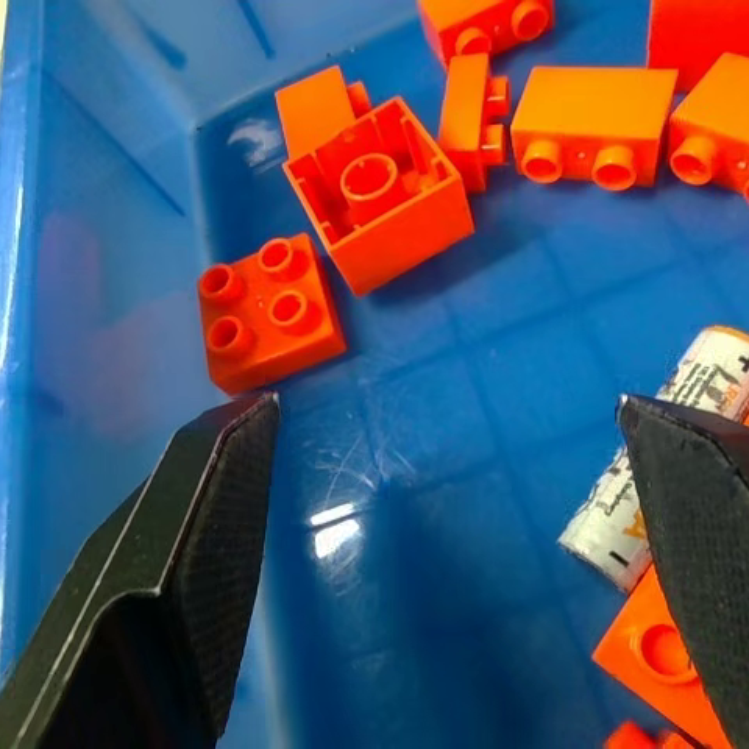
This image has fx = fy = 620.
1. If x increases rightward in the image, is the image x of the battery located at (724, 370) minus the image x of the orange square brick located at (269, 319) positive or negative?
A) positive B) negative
A)
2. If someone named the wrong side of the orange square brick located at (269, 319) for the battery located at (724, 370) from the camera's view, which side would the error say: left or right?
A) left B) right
A)
